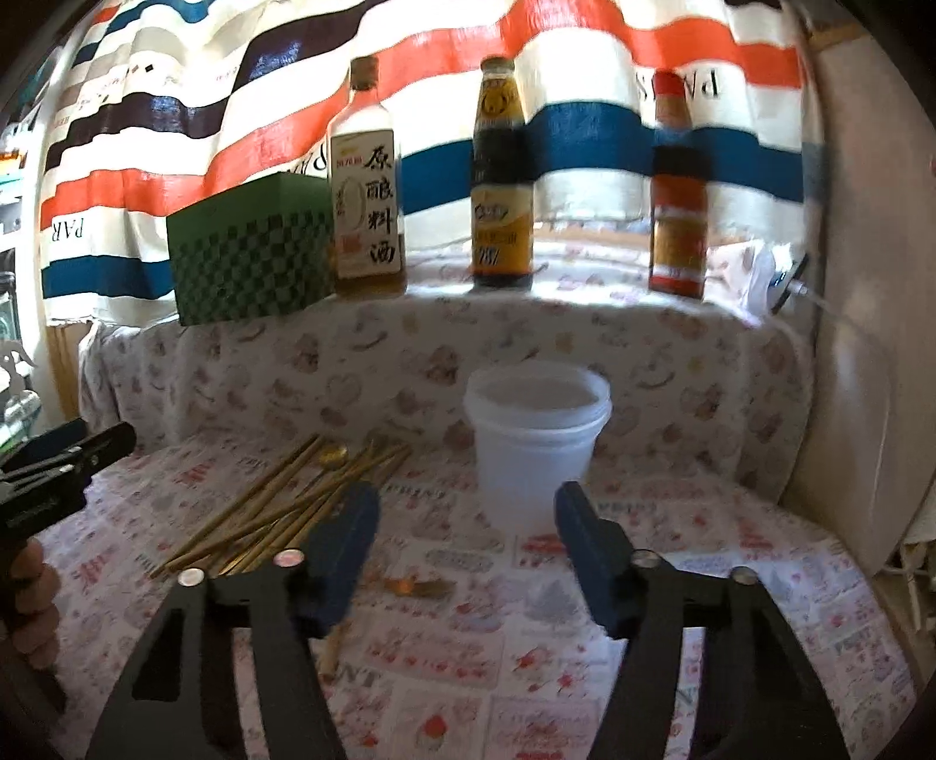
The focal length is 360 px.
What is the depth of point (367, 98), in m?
0.248
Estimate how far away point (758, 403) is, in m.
0.282
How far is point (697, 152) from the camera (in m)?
0.241
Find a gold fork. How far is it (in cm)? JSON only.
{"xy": [419, 585], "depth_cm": 20.1}
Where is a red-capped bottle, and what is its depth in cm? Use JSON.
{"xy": [679, 193], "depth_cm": 26.4}
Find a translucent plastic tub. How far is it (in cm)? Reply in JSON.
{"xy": [539, 433], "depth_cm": 19.7}
